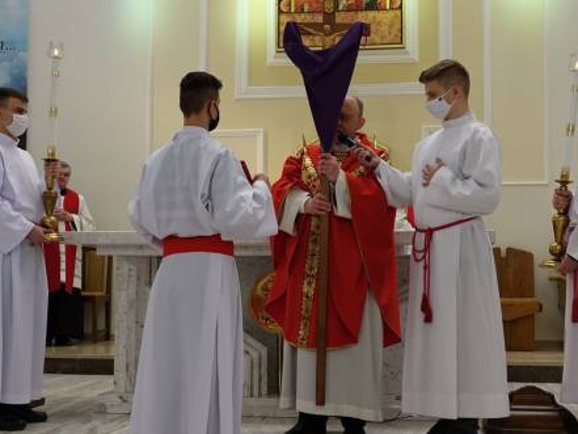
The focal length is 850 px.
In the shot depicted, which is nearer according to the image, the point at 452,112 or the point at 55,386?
the point at 452,112

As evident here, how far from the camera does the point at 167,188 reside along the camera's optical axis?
367 cm

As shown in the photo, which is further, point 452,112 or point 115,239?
point 115,239

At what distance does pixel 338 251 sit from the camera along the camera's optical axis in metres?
4.40

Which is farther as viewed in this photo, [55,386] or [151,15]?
[151,15]

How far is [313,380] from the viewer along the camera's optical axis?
4.31 m

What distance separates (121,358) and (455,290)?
2.25 metres

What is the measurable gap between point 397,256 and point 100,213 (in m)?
5.26

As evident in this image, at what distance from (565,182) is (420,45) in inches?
192

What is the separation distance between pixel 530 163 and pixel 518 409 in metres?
4.58

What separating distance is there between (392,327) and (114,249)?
182cm

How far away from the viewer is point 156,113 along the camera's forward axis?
9468 millimetres

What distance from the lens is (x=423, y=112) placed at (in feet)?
29.3

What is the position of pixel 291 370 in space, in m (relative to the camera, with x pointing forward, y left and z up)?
(4.64, -0.01, -0.84)

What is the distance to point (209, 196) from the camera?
3608mm

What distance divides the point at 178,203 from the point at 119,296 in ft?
5.99

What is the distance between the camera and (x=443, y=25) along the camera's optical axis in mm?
8845

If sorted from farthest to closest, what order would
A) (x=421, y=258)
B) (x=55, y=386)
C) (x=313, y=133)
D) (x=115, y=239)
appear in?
(x=313, y=133) → (x=55, y=386) → (x=115, y=239) → (x=421, y=258)

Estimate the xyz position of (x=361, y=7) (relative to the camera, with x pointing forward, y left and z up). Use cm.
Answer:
(905, -77, 224)

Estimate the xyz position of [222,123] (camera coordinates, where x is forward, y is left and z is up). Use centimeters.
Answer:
(930, 73, 102)

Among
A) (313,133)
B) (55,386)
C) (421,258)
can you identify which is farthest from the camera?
(313,133)

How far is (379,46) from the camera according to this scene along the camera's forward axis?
902 centimetres

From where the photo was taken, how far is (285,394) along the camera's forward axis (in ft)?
15.2
